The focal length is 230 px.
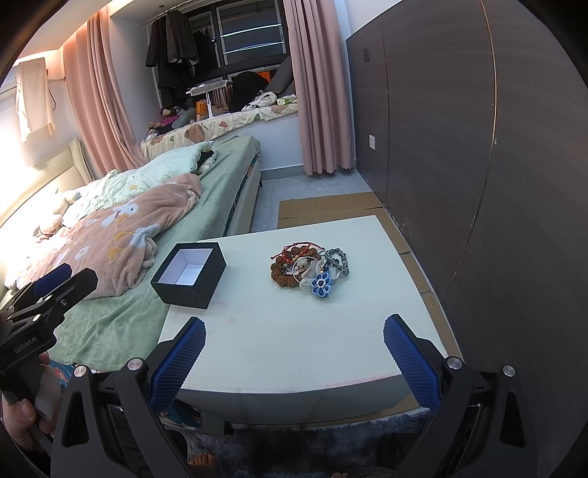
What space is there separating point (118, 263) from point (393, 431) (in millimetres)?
887

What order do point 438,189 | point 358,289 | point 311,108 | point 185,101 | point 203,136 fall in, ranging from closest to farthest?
1. point 358,289
2. point 438,189
3. point 311,108
4. point 203,136
5. point 185,101

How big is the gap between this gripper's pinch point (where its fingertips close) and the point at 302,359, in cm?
19.3

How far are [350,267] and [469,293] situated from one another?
53.6 cm

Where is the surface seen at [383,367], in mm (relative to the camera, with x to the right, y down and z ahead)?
(119, 153, 253)

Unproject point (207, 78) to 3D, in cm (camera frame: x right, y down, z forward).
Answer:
(-106.8, -213.2, 201.3)

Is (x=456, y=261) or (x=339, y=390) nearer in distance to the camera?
(x=339, y=390)

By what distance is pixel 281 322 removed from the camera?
1.113ft

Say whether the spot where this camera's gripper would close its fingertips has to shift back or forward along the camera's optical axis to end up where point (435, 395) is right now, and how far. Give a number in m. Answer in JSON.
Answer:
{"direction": "back", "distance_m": 0.076}

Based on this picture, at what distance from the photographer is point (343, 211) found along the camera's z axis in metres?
1.417

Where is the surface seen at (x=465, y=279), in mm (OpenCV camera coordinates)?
(595, 96, 616)

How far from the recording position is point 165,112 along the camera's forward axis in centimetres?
203.3

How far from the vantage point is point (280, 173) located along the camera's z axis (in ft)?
6.430

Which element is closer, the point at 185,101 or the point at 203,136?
the point at 203,136

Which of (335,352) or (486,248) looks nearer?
(335,352)

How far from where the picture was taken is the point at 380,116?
3.607 ft

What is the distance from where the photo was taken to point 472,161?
48.6 centimetres

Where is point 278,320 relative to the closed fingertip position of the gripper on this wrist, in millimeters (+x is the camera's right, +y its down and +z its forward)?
(-25, 71, 215)

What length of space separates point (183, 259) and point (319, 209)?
1131mm

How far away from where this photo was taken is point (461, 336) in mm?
623

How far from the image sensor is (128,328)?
35.2 cm

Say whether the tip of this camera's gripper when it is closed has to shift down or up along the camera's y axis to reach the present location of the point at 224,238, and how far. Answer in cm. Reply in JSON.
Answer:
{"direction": "up", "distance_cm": 7.0}

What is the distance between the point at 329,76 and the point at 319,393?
1861mm

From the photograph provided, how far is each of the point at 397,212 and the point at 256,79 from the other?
192.5cm

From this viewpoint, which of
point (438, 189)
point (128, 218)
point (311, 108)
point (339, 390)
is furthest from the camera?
point (311, 108)

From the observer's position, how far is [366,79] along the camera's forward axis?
1110mm

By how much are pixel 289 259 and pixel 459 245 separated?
0.629m
